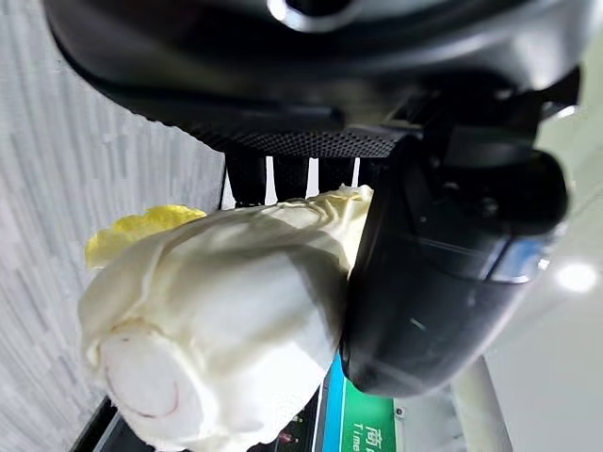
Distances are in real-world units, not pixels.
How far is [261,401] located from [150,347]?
2.7 centimetres

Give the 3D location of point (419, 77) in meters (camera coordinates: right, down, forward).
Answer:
(0.016, -0.026, 0.046)

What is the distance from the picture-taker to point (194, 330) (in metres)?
0.061

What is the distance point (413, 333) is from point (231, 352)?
1.54 inches

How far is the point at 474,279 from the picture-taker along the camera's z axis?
0.049 meters

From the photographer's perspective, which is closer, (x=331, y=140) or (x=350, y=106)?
(x=350, y=106)

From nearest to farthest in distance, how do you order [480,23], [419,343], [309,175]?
[480,23]
[419,343]
[309,175]

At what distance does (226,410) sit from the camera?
63mm

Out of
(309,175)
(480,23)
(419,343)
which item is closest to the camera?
(480,23)

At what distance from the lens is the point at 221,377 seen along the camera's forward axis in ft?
0.202

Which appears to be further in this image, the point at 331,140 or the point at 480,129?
the point at 331,140

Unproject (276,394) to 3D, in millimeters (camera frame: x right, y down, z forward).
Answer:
(-9, 36, 67)

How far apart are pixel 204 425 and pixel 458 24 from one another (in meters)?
0.087

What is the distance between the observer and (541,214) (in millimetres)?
44

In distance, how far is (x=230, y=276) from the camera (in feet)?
0.216

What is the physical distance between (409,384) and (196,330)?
0.053 meters

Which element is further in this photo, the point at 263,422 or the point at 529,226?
the point at 263,422

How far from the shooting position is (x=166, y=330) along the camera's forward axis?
0.062 meters

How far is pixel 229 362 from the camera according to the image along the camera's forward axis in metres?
0.062

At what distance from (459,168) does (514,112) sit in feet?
0.037

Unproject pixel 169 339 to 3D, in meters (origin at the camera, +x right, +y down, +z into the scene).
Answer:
(-0.031, 0.021, 0.061)

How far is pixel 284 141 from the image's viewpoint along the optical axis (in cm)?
7.8
